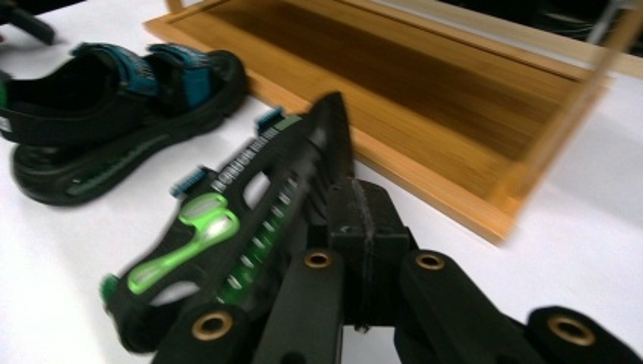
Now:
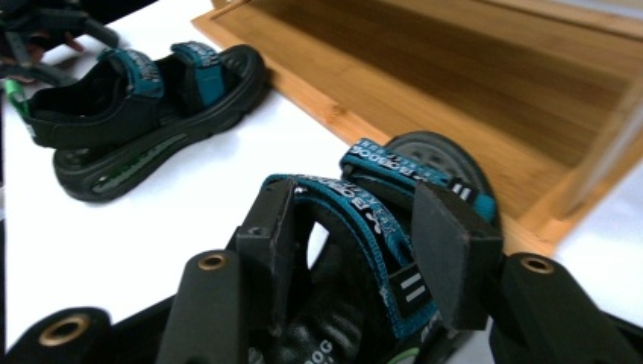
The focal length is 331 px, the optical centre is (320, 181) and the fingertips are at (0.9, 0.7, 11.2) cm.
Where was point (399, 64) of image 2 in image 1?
[368, 77]
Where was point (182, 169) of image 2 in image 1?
[166, 169]
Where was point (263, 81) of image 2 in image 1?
[243, 86]
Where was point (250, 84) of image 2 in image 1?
[233, 88]
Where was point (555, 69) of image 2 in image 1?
[490, 87]
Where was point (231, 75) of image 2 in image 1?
[215, 78]
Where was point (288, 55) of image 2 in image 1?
[261, 64]
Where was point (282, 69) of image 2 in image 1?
[258, 76]
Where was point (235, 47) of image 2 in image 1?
[215, 52]
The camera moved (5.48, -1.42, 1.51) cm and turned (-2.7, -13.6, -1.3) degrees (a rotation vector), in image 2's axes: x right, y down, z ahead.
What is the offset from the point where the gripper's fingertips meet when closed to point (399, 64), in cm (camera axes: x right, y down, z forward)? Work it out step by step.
In image 1: (368, 77)
Lens distortion: small
Without the rotation = (368, 77) rotated by (2.7, 13.6, 1.3) degrees = (457, 54)
Disparity in x = 457 - 399 = 58 px
Pixels from centre = 457 - 320 = 137 px
Depth = (focal length × move right - pixels from centre × move ahead) / disparity = (331 × 5.48 - 137 × 1.51) / 58 = (1813.88 - 206.87) / 58 = 1607.01 / 58 = 27.7 cm
Right of the camera = (x - centre x) × depth / focal length = (399 - 320) × 27.7 / 331 = 6.6 cm
Down from the camera = (y - centre y) × depth / focal length = (64 - 181) × 27.7 / 331 = -9.8 cm
From the fingertips = (right, down, depth) - fingertips = (6.6, -9.8, 27.7) - (0.9, 0.7, 11.2) = (5.7, -10.5, 16.5) cm
Between the fingers? no
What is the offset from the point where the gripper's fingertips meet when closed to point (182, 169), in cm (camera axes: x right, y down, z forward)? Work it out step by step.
In image 1: (166, 169)
Lens distortion: small
Without the rotation = (166, 169) rotated by (2.7, 13.6, 1.3) degrees = (254, 152)
Disparity in x = 254 - 182 = 72 px
Pixels from centre = 254 - 320 = -66 px
Depth = (focal length × move right - pixels from centre × move ahead) / disparity = (331 × 5.48 - (-66) × 1.51) / 72 = (1813.88 - (-99.66)) / 72 = 1913.54 / 72 = 26.6 cm
Right of the camera = (x - centre x) × depth / focal length = (182 - 320) × 26.6 / 331 = -11.1 cm
Down from the camera = (y - centre y) × depth / focal length = (169 - 181) × 26.6 / 331 = -1.0 cm
From the fingertips = (right, down, depth) - fingertips = (-11.1, -1.0, 26.6) - (0.9, 0.7, 11.2) = (-12.0, -1.7, 15.4) cm
Between the fingers? no
